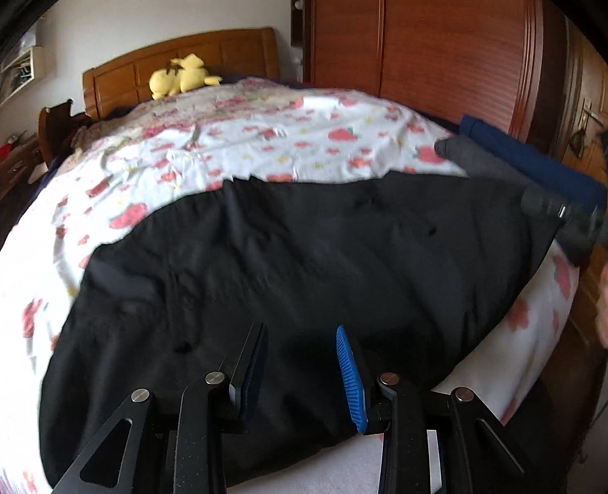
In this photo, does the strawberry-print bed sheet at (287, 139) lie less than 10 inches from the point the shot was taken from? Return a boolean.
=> false
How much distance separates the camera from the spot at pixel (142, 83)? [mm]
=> 1219 millimetres
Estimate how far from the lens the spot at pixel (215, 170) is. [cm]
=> 43 centimetres
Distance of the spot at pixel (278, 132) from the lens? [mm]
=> 570 millimetres
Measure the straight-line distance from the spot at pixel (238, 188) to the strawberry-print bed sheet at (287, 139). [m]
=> 0.32 metres
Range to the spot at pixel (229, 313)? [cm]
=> 16 centimetres
